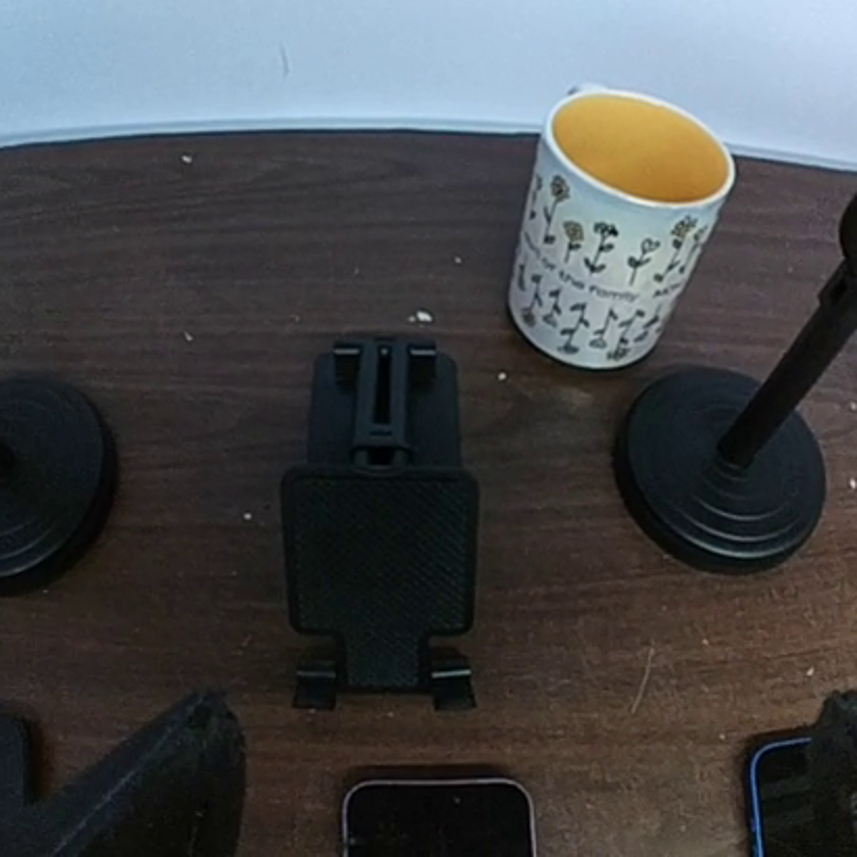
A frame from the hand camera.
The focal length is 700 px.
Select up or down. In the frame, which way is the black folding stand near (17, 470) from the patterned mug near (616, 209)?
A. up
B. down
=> B.
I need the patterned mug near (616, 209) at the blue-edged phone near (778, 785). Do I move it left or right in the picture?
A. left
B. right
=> B.
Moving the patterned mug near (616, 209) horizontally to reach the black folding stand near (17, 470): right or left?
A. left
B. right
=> A.
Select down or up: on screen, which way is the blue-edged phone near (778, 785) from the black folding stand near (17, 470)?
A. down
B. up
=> A.
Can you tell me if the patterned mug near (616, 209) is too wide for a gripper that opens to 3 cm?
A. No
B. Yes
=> B.
